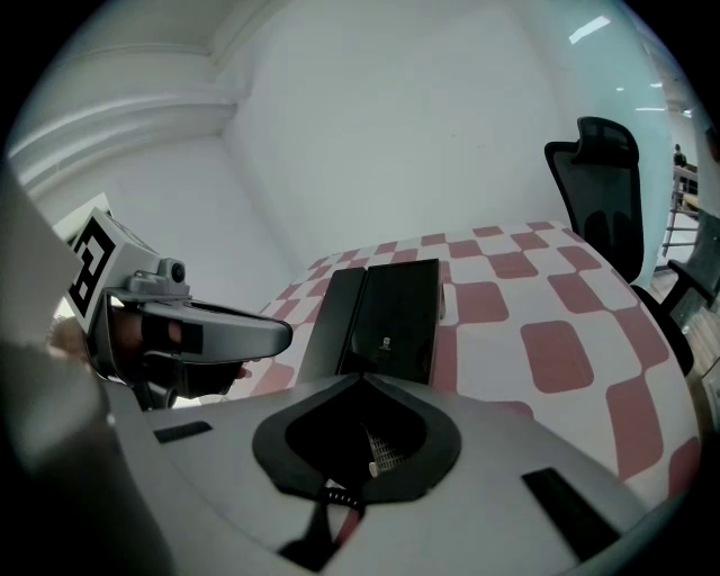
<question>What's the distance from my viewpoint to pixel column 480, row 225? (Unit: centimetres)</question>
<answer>83.4</answer>
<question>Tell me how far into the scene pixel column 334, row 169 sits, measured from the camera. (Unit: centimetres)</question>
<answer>92.3</answer>
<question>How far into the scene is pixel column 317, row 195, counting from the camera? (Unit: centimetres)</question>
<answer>106.7</answer>
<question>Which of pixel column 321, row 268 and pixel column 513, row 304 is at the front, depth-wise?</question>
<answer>pixel column 513, row 304</answer>
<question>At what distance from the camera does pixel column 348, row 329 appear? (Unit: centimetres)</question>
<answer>14.8</answer>
